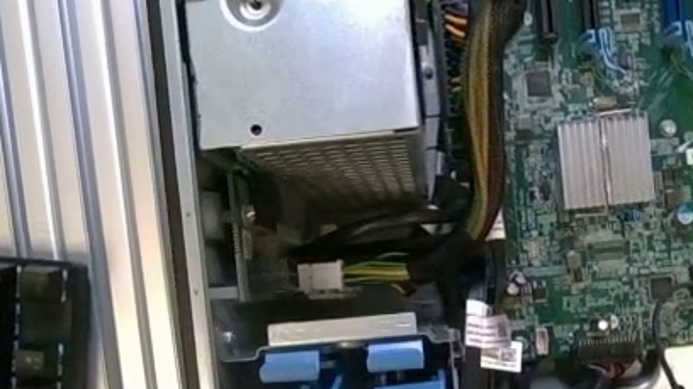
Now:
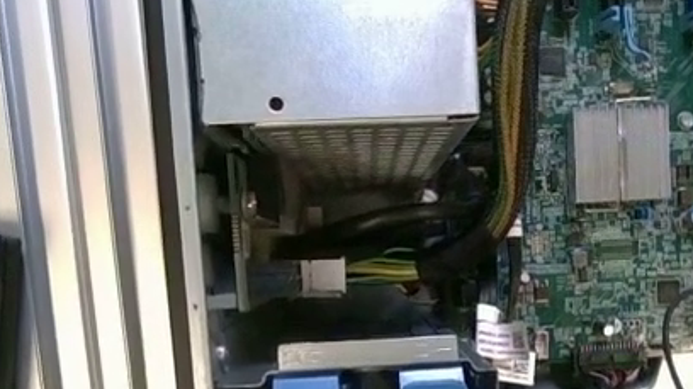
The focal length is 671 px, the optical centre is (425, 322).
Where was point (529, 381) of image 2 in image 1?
[516, 368]
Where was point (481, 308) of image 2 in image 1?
[470, 303]
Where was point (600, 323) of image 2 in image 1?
[596, 319]
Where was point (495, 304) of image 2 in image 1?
[483, 300]
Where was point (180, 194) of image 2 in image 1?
[183, 204]
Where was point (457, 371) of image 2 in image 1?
[417, 343]
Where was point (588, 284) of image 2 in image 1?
[584, 284]
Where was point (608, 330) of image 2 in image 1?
[603, 325]
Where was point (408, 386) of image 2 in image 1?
[374, 355]
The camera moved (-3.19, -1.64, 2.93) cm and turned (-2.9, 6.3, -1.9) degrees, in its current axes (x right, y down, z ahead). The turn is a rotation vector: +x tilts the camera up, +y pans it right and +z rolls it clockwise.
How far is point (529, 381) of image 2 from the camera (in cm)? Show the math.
Same point in image 1: (516, 368)
Lens distortion: small
Without the rotation = (516, 368) rotated by (2.9, -6.3, 1.9) degrees = (441, 335)
Disparity in x = 441 - 529 = -88 px
Pixels from centre = 441 - 425 = 16 px
Depth = (focal length * move right - pixels from centre * move ahead) / disparity = (671 * (-3.19) - 16 * 2.93) / (-88) = (-2140.49 - 46.88) / (-88) = -2187.37 / (-88) = 24.9 cm
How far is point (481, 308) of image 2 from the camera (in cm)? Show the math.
Same point in image 1: (470, 303)
Lens distortion: small
Without the rotation = (470, 303) rotated by (2.9, -6.3, 1.9) degrees = (397, 269)
Disparity in x = 397 - 481 = -84 px
Pixels from centre = 397 - 425 = -28 px
Depth = (focal length * move right - pixels from centre * move ahead) / disparity = (671 * (-3.19) - (-28) * 2.93) / (-84) = (-2140.49 - (-82.04)) / (-84) = -2058.45 / (-84) = 24.5 cm
